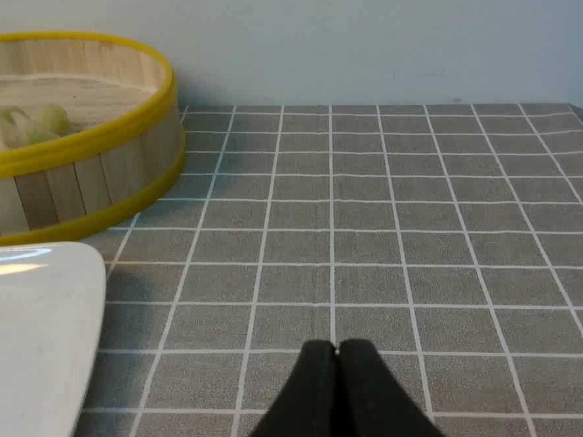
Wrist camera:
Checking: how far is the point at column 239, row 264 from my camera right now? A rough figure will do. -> 40 centimeters.
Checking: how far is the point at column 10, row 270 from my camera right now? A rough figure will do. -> 37 centimeters.
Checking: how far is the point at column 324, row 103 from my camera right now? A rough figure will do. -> 61 centimeters.
